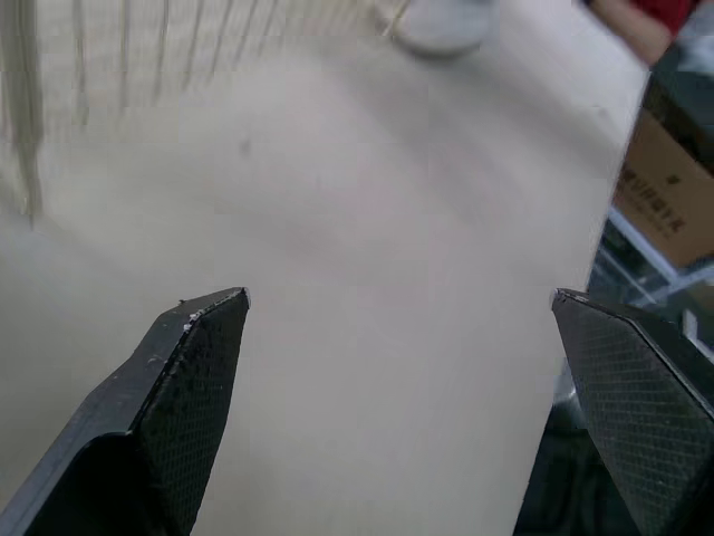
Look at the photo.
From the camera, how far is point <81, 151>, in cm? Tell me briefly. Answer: Looking through the camera, point <81, 151> is about 15.3 cm away.
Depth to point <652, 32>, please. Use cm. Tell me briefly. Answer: The distance from the camera to point <652, 32> is 92.7 cm.
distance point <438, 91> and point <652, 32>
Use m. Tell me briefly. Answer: A straight line from point <438, 91> to point <652, 32> would be 0.936 m long.
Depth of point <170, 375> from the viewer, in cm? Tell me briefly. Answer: Point <170, 375> is at a depth of 6.3 cm.
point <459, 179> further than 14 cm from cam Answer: Yes
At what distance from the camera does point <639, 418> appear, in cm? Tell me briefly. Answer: The camera is separated from point <639, 418> by 7.0 cm.
